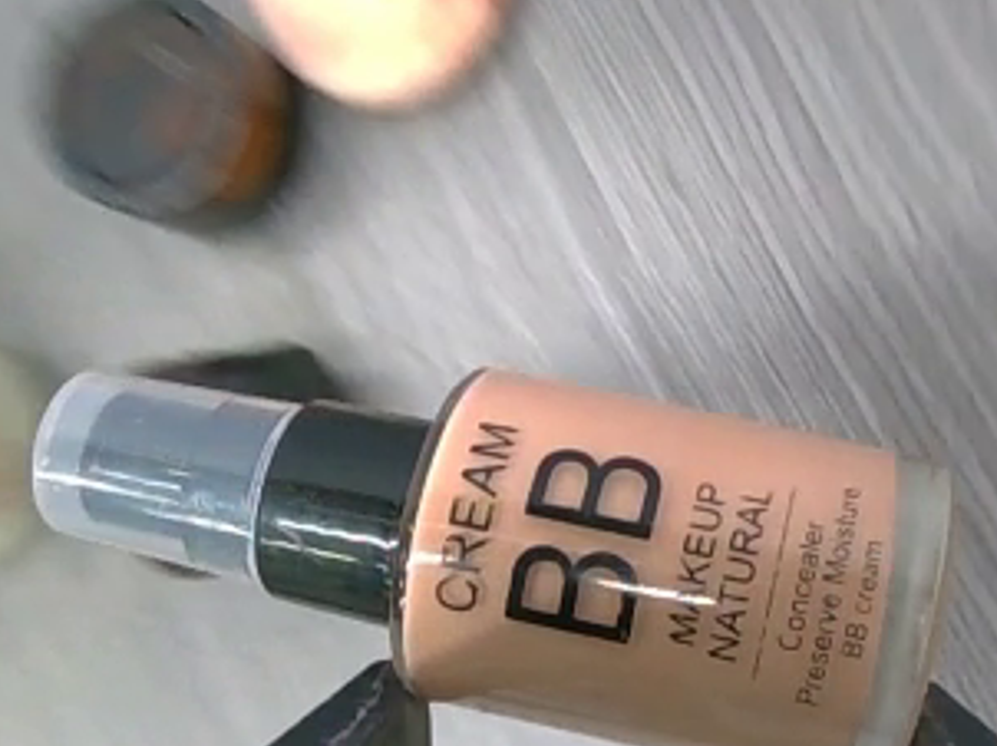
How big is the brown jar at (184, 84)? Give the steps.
Real size ~ 4.3 cm
Endpoints: (122, 210), (220, 15)
Size in pixels = sqrt((220 - 122)**2 + (210 - 15)**2) = 218 px
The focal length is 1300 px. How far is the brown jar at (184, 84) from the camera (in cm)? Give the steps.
Distance = focal length * real size / size in pixels = 1300 * 4.3 / 218 = 25.6 cm
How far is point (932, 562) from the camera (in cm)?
12.6
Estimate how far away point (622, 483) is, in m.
0.129
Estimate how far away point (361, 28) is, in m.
0.267
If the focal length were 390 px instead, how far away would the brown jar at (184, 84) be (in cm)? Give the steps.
Distance = focal length * real size / size in pixels = 390 * 4.3 / 218 = 7.7 cm
